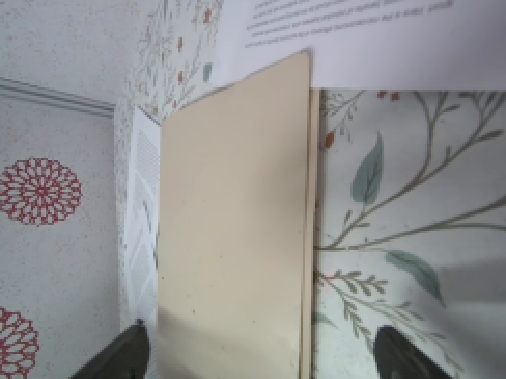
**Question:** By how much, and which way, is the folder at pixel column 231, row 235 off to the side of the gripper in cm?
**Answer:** left by 2.4

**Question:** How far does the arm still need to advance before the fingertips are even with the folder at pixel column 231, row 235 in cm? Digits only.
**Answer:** 10.3

